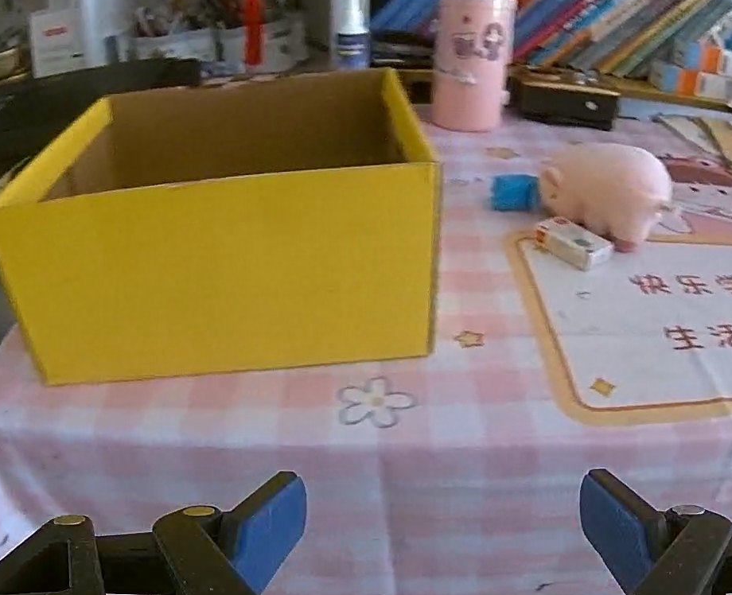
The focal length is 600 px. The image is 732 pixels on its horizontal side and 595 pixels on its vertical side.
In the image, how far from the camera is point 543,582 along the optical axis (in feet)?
1.14

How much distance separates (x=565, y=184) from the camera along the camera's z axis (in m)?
0.45

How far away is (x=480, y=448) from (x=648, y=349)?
0.14 m

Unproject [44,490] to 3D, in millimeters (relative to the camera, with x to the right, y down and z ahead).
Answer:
(-210, 117, 326)

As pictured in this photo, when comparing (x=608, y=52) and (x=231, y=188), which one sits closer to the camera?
(x=231, y=188)

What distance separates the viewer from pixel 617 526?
0.339 ft

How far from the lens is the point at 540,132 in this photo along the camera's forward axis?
671mm

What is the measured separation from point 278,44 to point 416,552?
788 millimetres

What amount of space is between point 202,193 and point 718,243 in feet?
1.38

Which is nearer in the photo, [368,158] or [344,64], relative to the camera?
[368,158]

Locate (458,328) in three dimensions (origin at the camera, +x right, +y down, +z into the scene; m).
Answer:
(0.056, 0.019, 0.358)

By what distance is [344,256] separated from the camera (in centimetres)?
29.3

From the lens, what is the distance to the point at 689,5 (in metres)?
0.71

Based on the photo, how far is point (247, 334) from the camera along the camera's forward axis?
0.31 meters

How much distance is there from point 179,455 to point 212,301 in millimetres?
81

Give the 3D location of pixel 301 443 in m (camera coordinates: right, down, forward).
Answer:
(-0.033, 0.071, 0.286)

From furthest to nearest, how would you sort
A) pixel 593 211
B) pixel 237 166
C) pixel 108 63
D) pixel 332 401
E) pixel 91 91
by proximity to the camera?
pixel 108 63 > pixel 91 91 > pixel 237 166 > pixel 593 211 > pixel 332 401

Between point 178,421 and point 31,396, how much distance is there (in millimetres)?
105

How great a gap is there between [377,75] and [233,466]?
307 millimetres

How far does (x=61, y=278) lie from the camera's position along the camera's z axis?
11.15 inches

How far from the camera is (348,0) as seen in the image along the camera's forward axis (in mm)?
588

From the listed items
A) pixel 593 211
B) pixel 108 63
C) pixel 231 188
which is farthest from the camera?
pixel 108 63
